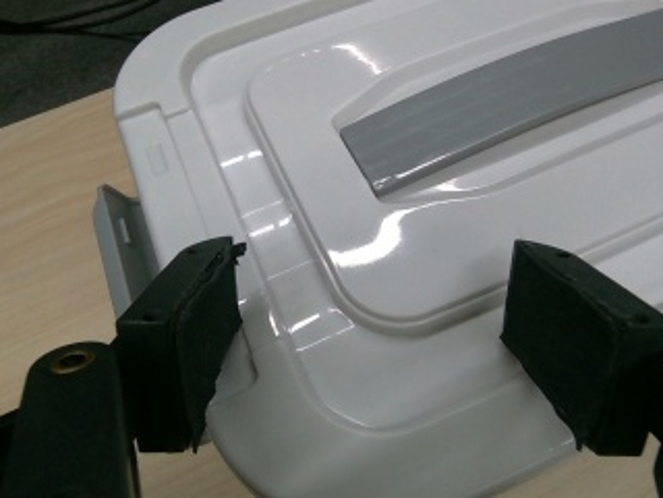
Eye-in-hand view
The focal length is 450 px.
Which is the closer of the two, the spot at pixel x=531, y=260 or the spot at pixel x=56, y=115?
The spot at pixel x=531, y=260.
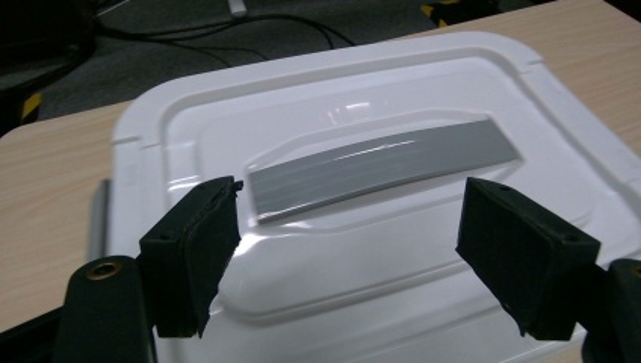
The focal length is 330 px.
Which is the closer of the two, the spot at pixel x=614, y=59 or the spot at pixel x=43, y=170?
The spot at pixel x=43, y=170.
